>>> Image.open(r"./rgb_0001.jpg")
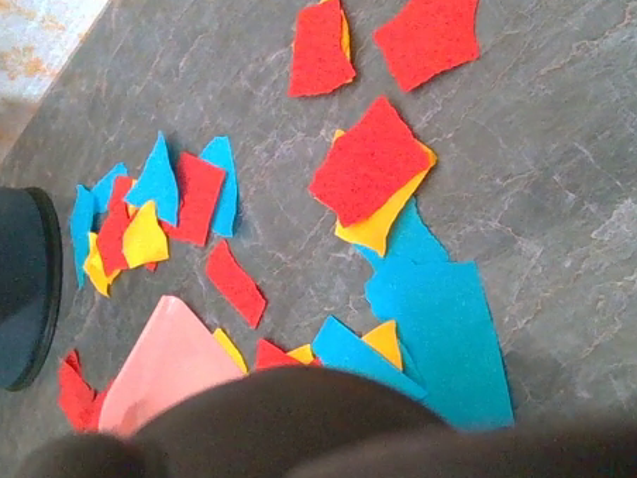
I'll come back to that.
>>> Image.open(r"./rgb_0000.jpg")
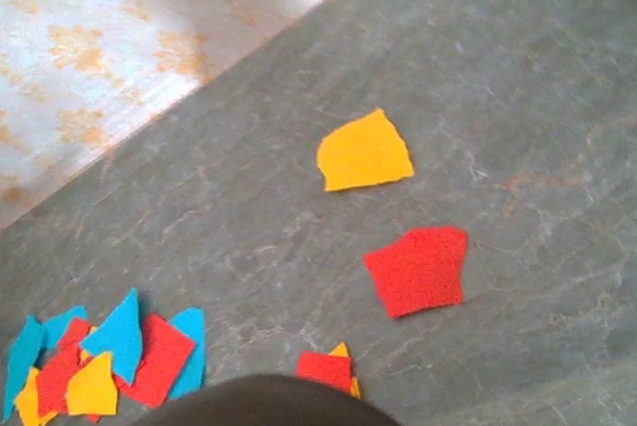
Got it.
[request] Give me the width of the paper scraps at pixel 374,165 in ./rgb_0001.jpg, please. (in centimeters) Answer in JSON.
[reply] {"value_cm": 7}
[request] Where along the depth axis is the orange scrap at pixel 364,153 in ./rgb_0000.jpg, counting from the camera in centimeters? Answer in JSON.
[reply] {"value_cm": 35}
